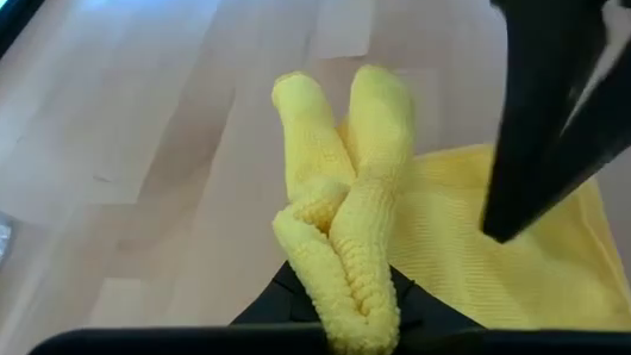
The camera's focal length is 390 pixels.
(1) How much distance separates the camera from the surface at 543,18? (in inches)
Solution: roughly 4.3 inches
(2) How much distance separates the camera from the surface at 266,100? (in inches)
Solution: roughly 10.8 inches
(3) How much distance separates the camera from the surface at 283,6? (in inches)
Solution: roughly 13.2 inches
(4) How much distance separates the camera from the surface at 453,300? (in inches)
Solution: roughly 6.5 inches
(5) How much distance separates the camera from the surface at 27,106? (in inches)
Solution: roughly 13.2 inches
(6) How much distance separates the camera from the surface at 162,217? (in inches)
Solution: roughly 9.4 inches
(7) what depth is the surface at 225,321 at
(in inches)
Solution: roughly 7.6 inches
